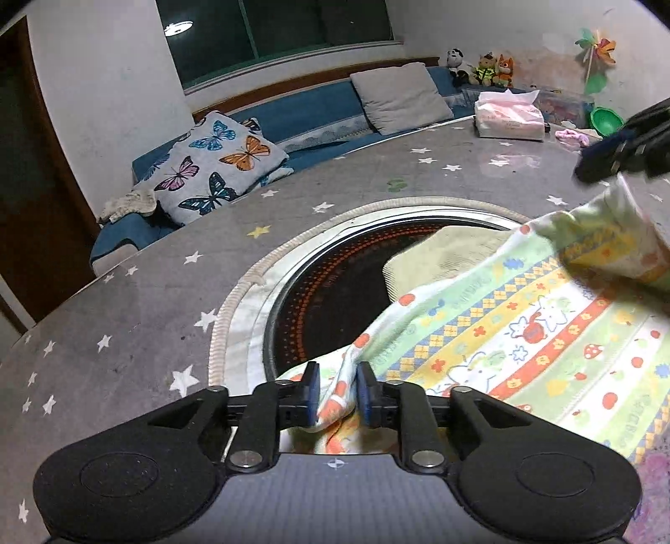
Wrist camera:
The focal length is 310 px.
Is pixel (133, 306) out past 61 cm from the camera?
Answer: no
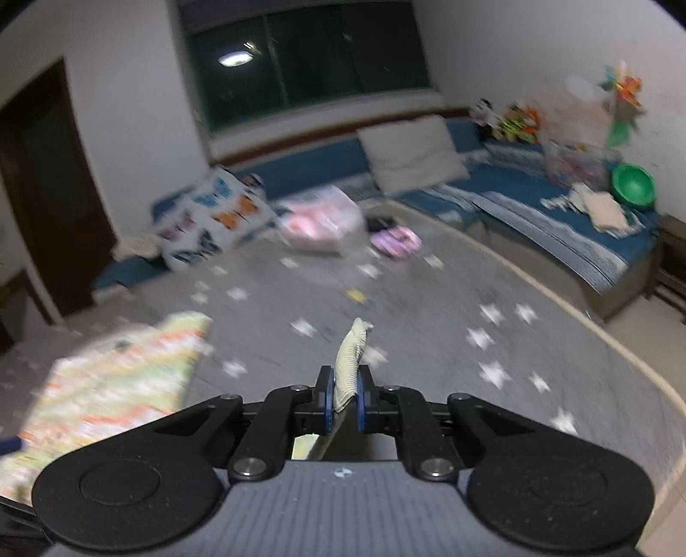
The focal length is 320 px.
Is pixel (364, 181) out past 400 cm from the camera?
Answer: no
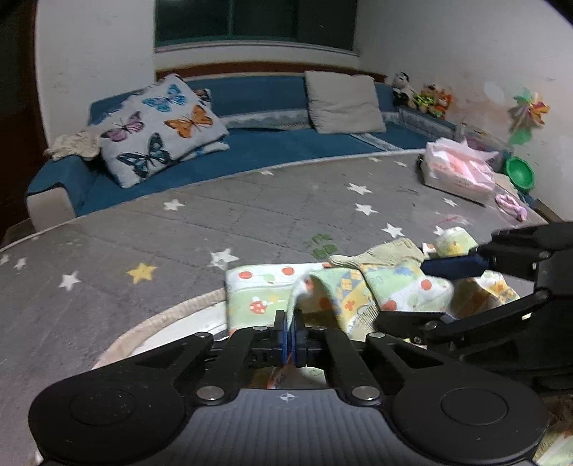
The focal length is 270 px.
Is pixel (147, 218) out past 20 cm from the camera?
Answer: yes
